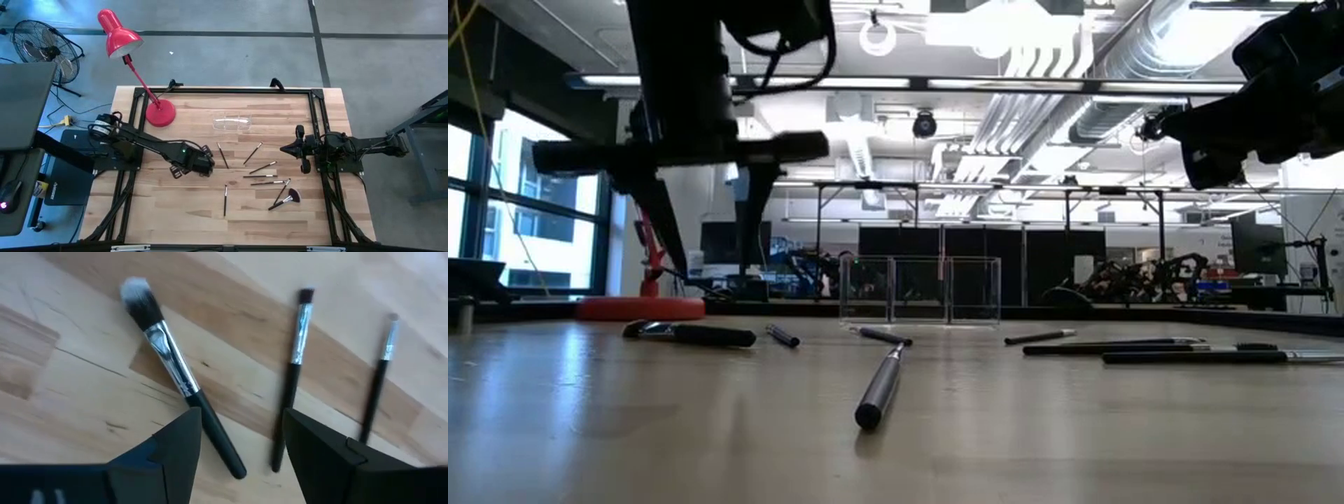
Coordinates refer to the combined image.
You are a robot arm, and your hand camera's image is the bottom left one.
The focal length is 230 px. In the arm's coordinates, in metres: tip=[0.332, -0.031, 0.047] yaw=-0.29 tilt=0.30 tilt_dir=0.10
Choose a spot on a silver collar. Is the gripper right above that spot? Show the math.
Silver collar: pixel (178, 372)
Spot straight below the gripper: (220, 392)
Offset right in the image ≈ -0.028 m
Offset up in the image ≈ 0.017 m
Image right, in the arm's axes = (cos(yaw), sin(yaw)) = (cos(-0.29), sin(-0.29)) = (0.958, -0.286)
Image up, in the arm's axes = (-sin(yaw), cos(yaw)) = (0.286, 0.958)
Move = offset right × image right + offset up × image up = -0.028 × (0.958, -0.286) + 0.017 × (0.286, 0.958) = (-0.022, 0.024) m
Goal = tip + move = (0.332, -0.031) + (-0.022, 0.024) = (0.310, -0.007) m
Distance to move = √((-0.022)² + 0.024²) = 0.033 m
Lined up (within 0.02 m)? 0.033 ≥ 0.02, so no
